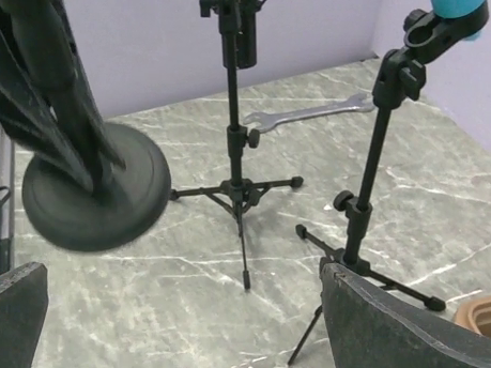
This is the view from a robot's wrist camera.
How far apart sideways are the gripper tips and the small tripod at (370, 177), and in what direction? Tell me briefly.
=> Best guess: 15.1 cm right.
Along the gripper's forward direction, how far do the fingertips have left to the small tripod at (370, 177)? Tell me briefly.
=> 20.0 cm in the pointing direction.
